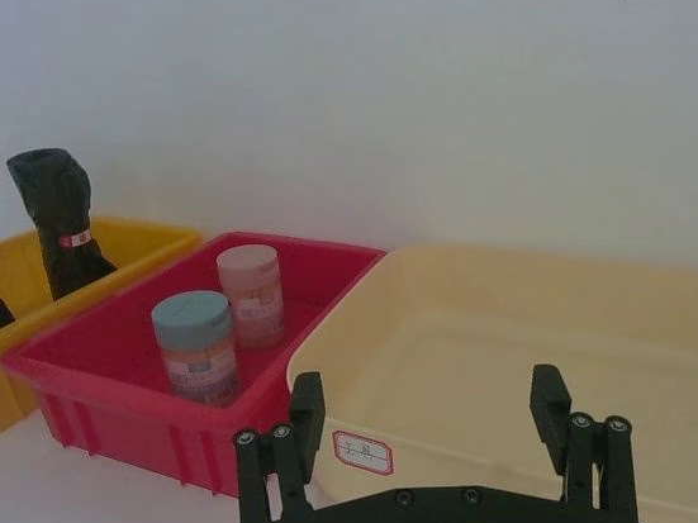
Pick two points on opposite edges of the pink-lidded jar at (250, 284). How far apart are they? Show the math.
Real size ≈ 8.7 cm
Edges: (244, 246), (261, 346)
Apparent size = √((261 - 244)² + (346 - 246)²) = 101 px
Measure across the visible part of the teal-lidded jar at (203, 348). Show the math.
Real size ≈ 4.4 cm
Edges: (163, 357), (231, 343)
Apparent size = √((231 - 163)² + (357 - 343)²) = 69 px
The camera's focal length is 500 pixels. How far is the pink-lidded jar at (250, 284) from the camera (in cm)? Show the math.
Depth = focal length · real size / apparent size = 500 · 8.7 / 101 = 43.1 cm
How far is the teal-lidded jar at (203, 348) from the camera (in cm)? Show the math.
Depth = focal length · real size / apparent size = 500 · 4.4 / 69 = 31.9 cm
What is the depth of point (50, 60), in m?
0.492
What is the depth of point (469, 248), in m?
0.448
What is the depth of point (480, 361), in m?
0.422
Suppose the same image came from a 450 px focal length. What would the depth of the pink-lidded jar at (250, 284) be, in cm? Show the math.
Depth = focal length · real size / apparent size = 450 · 8.7 / 101 = 38.8 cm
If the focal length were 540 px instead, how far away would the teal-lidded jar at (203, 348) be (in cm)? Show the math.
Depth = focal length · real size / apparent size = 540 · 4.4 / 69 = 34.4 cm
